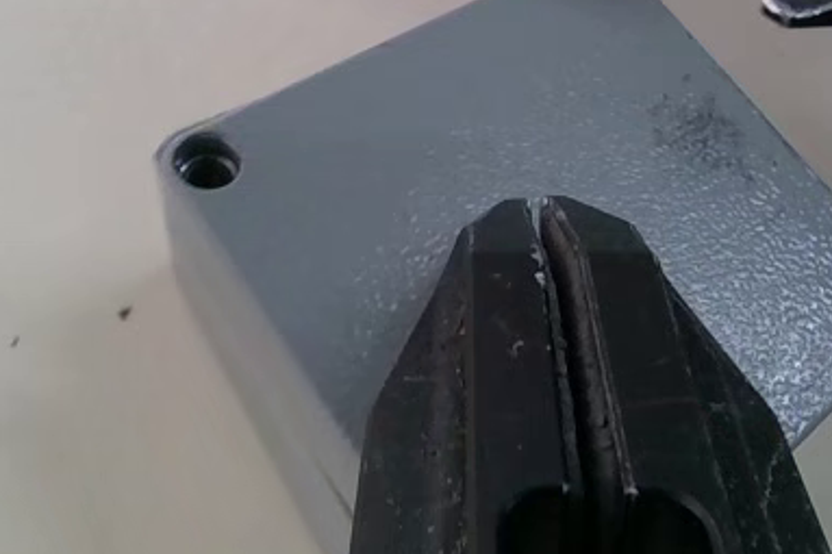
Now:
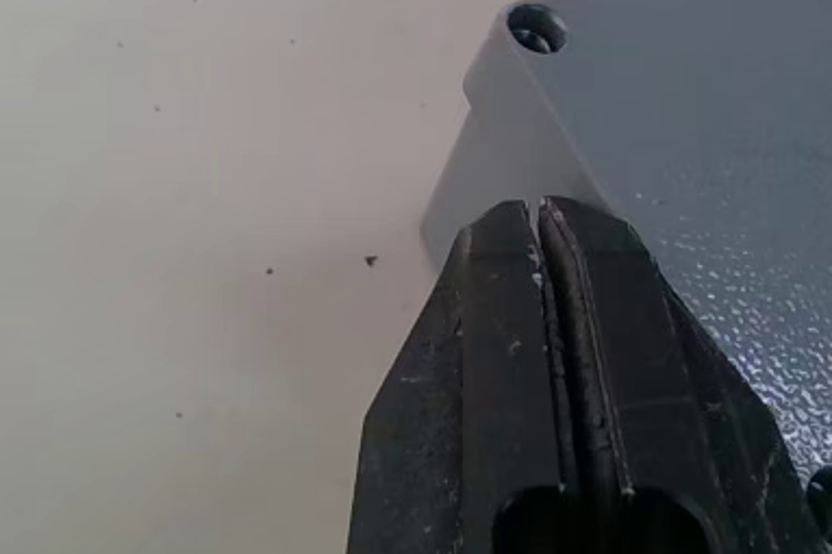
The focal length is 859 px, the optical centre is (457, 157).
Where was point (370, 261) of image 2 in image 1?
[124, 315]
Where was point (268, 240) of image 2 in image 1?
[10, 313]
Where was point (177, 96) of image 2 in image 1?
out of view
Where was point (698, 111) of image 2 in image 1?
[368, 151]
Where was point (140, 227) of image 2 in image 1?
out of view
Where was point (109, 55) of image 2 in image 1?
out of view
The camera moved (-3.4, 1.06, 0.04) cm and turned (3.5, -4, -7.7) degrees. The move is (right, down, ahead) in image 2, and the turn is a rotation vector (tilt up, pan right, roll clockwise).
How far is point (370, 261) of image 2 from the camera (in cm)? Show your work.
In image 1: (124, 315)
Lens distortion: small
With the camera's turn undone = (124, 315) rotated by (-3.5, 4, 7.7) degrees = (167, 323)
Parallax in x = 167 - 370 = -203 px
Pixels from centre = 167 - 457 = -290 px
Depth = (focal length * move right - pixels from centre * move ahead) / parallax = (859 * (-3.4) - (-290) * 0.04) / (-203) = (-2920.6 - (-11.6)) / (-203) = -2909 / (-203) = 14.3 cm
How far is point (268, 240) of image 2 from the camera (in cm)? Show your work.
In image 1: (10, 313)
Lens distortion: small
With the camera's turn undone = (10, 313) rotated by (-3.5, 4, 7.7) degrees = (60, 305)
Parallax in x = 60 - 268 = -208 px
Pixels from centre = 60 - 457 = -397 px
Depth = (focal length * move right - pixels from centre * move ahead) / parallax = (859 * (-3.4) - (-397) * 0.04) / (-208) = (-2920.6 - (-15.88)) / (-208) = -2904.72 / (-208) = 14.0 cm
